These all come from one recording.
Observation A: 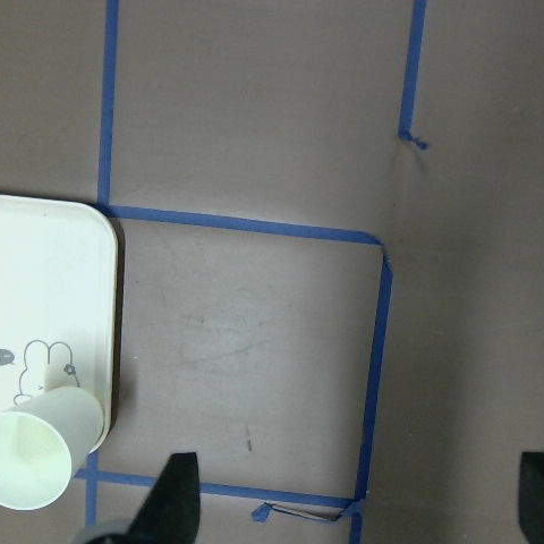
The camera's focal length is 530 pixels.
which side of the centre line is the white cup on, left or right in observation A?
left

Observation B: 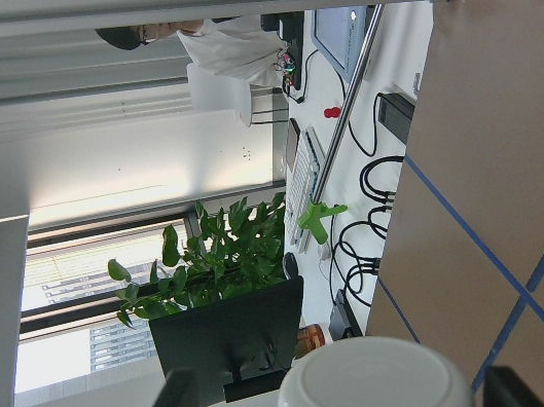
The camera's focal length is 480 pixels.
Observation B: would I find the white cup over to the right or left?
right

